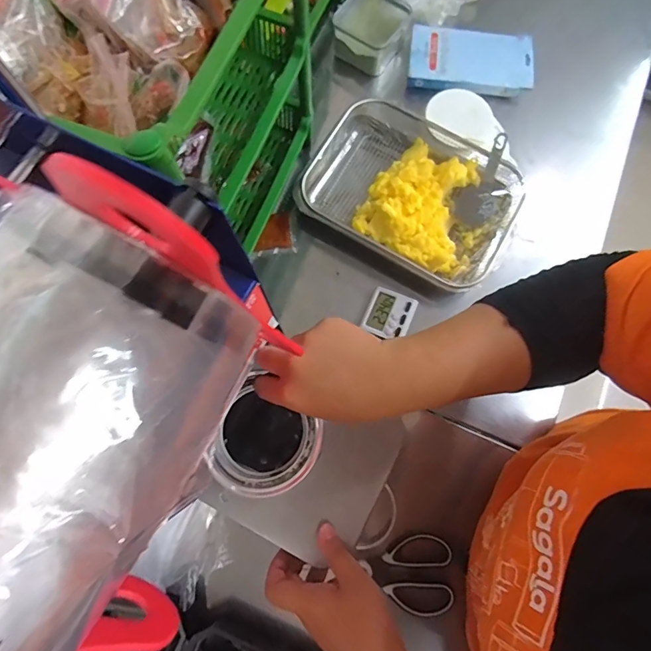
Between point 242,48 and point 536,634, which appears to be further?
point 242,48

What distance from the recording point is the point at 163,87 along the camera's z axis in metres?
0.331

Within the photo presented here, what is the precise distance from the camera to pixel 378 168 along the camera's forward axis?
66.9 centimetres

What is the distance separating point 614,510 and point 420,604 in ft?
1.181

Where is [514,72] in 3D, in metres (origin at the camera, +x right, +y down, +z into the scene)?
(0.309, -0.416, 0.651)

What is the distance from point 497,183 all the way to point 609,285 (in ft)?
1.055

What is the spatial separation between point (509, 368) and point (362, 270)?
37.0cm

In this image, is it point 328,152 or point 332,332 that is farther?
point 328,152

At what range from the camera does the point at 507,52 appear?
2.173ft

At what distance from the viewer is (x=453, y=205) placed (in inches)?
25.04

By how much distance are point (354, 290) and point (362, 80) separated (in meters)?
0.396

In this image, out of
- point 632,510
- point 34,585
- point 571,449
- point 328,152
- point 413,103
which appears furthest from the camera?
point 413,103

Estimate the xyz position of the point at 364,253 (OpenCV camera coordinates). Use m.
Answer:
(0.058, -0.110, 0.611)

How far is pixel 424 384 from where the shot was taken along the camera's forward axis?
13.15 inches

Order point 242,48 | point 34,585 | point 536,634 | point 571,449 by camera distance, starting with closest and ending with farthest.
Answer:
point 34,585 < point 536,634 < point 571,449 < point 242,48

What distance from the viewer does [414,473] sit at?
0.644 m

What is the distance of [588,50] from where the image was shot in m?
1.033

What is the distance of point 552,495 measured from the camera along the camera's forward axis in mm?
305

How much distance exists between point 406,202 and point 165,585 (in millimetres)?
573

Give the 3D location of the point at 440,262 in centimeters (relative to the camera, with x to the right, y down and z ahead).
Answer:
(16.0, -8.9, 57.0)

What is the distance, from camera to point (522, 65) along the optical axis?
2.132ft

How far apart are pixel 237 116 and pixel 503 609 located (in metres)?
0.557

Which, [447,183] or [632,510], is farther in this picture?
[447,183]
